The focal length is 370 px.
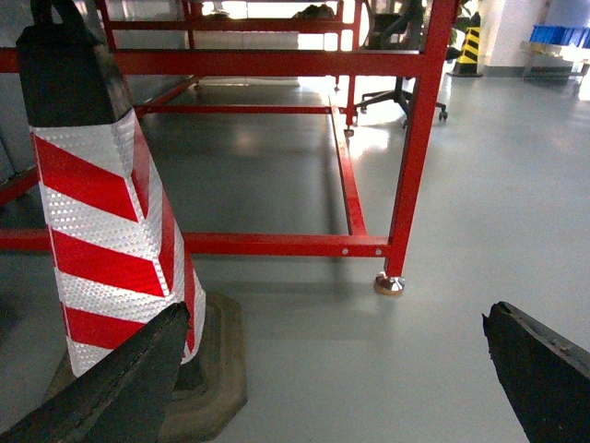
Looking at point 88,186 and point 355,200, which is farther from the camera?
point 355,200

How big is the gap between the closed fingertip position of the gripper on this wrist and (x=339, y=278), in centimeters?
94.0

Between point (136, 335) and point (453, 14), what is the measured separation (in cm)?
72.9

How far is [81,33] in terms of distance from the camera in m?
0.45

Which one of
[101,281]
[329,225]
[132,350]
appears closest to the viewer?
[132,350]

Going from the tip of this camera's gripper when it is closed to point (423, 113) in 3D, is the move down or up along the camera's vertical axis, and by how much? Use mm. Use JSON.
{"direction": "up", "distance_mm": 252}

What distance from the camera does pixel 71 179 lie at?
495 millimetres

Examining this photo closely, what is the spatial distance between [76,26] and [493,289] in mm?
1039

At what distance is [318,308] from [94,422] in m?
0.88

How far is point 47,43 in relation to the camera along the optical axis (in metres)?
0.44

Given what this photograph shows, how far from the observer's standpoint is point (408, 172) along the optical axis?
2.609 ft

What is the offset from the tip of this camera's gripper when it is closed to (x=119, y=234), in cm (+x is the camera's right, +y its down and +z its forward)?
(-27.0, -1.5, 43.6)

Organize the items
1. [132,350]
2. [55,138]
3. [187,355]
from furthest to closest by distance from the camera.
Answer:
1. [187,355]
2. [55,138]
3. [132,350]

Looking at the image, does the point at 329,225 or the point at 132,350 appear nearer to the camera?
the point at 132,350

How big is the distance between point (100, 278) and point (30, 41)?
12.59 inches

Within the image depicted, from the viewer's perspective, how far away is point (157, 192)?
610 mm

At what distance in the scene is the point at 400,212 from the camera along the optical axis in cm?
85.5

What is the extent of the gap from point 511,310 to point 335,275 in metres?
0.96

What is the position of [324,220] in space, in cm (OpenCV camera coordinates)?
(8.6, -3.2, 130.1)

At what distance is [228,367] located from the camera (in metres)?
0.74

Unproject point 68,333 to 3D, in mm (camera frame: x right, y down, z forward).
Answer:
(-371, 168, 594)

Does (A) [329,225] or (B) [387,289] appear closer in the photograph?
(B) [387,289]

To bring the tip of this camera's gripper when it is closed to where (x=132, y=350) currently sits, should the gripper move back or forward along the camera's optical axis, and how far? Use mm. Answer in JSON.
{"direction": "back", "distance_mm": 20}

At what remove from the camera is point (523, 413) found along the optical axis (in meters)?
0.09

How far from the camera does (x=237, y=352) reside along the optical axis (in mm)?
775

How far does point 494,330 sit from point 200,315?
0.70m

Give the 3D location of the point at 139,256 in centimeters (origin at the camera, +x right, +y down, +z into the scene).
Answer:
(-24.0, 4.0, 55.6)
